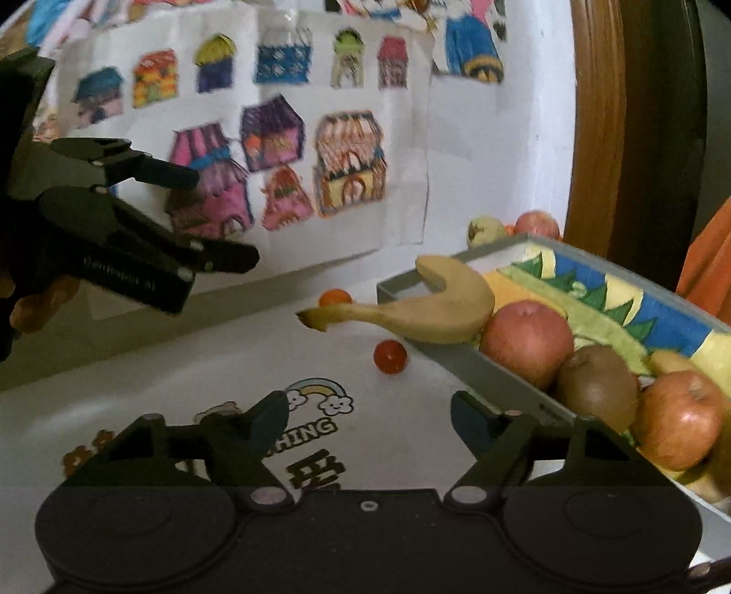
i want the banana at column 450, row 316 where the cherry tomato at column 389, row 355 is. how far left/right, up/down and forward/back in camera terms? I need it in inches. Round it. Left by 1 inch / down by 1 inch / forward by 2 inches
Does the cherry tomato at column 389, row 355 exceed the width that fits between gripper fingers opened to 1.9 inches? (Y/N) N
